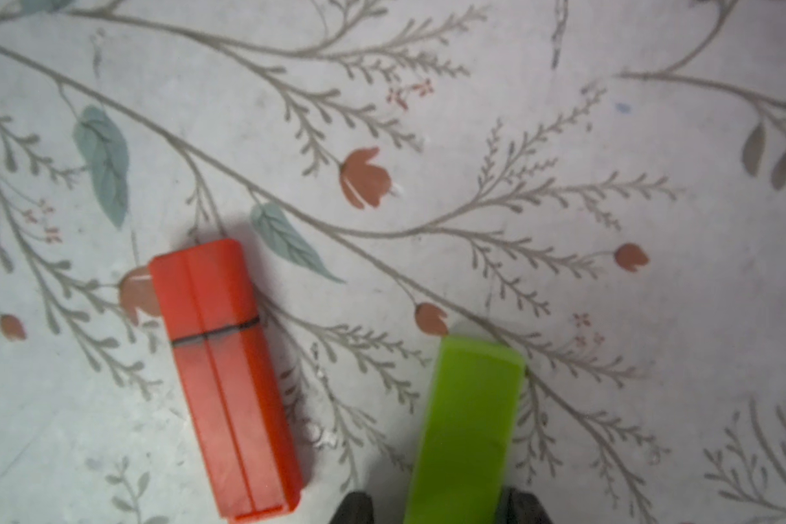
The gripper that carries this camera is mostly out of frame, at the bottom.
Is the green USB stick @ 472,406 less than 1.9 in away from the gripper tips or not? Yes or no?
Yes.
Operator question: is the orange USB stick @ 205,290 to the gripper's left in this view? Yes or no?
Yes.
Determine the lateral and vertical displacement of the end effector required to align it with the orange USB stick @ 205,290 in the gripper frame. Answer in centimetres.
left by 4.8, up by 4.6
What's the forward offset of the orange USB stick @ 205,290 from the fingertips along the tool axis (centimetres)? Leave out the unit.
1.4
